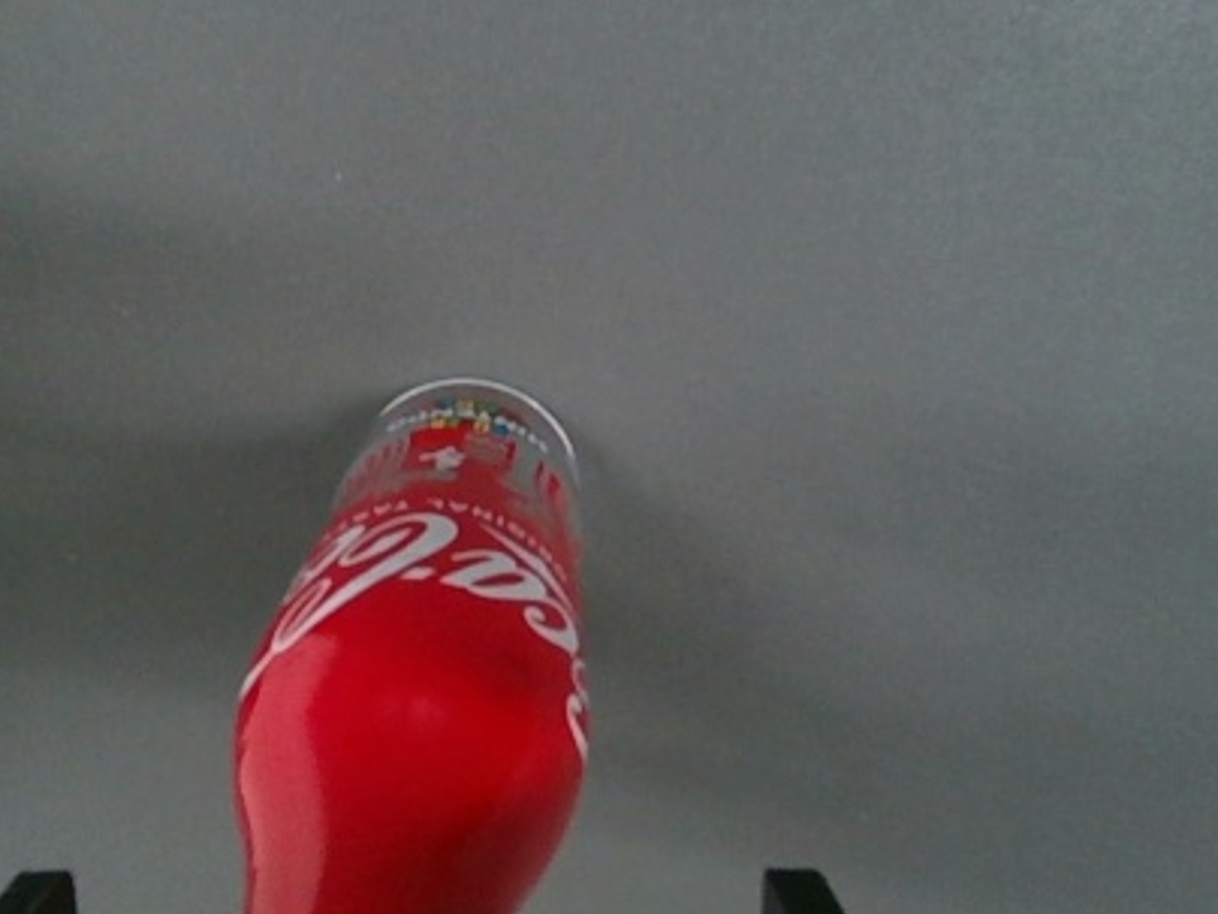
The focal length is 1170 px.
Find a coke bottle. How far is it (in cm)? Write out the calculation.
Pixel: (411, 749)
Edge pixels: (235, 782), (559, 837)
Size in pixels = sqrt((559 - 235)^2 + (837 - 782)^2) = 329 px
True size: about 4.2 cm
Distance = focal length * true size / size in pixels = 1170 * 4.2 / 329 = 14.9 cm
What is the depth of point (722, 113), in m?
0.243
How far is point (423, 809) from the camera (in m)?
0.134
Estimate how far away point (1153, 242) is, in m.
0.249
